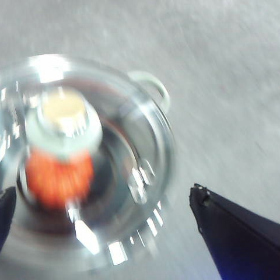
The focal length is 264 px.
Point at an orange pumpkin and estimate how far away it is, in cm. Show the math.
Position in the image: (56, 178)
Endpoints: (27, 180), (92, 181)
Size in the image = √((92 − 27)² + (181 − 180)²) = 65 px
Real size ≈ 7.7 cm
Distance = focal length × real size ÷ size in the image = 264 × 7.7 ÷ 65 = 31.3 cm
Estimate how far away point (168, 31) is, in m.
0.589
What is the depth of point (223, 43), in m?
0.586
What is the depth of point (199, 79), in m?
0.530
